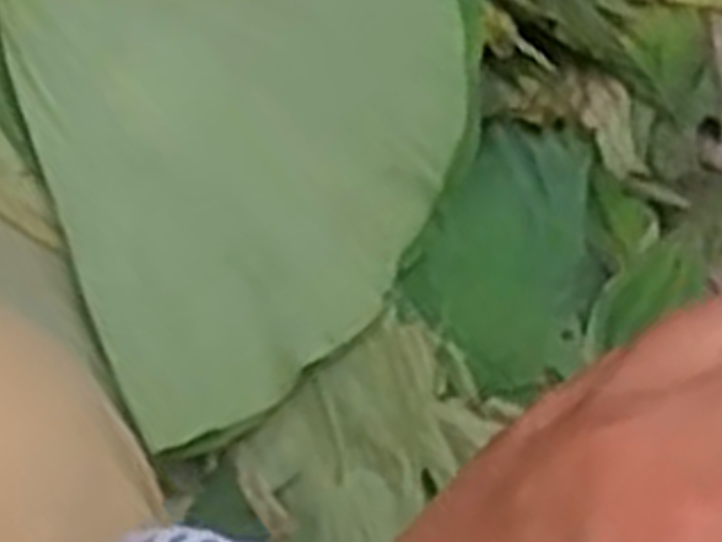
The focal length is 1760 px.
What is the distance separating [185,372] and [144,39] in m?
0.185

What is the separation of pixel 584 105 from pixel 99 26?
0.283 metres

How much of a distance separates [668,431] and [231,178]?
1.868ft

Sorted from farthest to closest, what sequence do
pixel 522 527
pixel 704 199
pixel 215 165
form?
pixel 704 199
pixel 215 165
pixel 522 527

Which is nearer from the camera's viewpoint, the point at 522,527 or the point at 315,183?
the point at 522,527

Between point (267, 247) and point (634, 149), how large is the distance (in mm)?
232

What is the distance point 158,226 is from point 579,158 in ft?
0.840

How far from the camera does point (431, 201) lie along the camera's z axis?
0.930 meters

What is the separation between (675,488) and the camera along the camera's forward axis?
1.061 feet

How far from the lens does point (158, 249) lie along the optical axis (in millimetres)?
859

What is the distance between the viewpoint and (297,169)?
2.958 ft

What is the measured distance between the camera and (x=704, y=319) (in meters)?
0.370

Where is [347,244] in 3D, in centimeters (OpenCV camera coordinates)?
(-0.7, -1.3, 90.3)

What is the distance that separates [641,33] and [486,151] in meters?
0.147

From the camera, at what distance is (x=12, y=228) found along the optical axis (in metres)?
0.861

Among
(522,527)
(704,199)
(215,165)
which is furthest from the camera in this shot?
(704,199)

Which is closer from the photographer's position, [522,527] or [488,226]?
[522,527]

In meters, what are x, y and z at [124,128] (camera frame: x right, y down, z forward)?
(-0.118, -0.071, 0.879)

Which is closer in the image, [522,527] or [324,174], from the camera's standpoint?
[522,527]

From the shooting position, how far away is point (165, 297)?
2.763ft

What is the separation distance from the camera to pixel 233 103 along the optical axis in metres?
0.903

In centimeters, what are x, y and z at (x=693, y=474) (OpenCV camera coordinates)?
(6.2, 3.8, 32.8)

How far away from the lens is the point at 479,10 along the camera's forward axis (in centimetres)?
94.7
